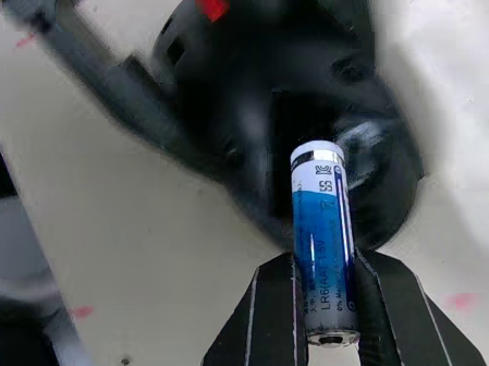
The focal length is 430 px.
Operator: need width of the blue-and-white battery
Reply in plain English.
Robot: That'd be about 13 mm.
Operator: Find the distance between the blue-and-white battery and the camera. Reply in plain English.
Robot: Roughly 93 mm from the viewpoint.
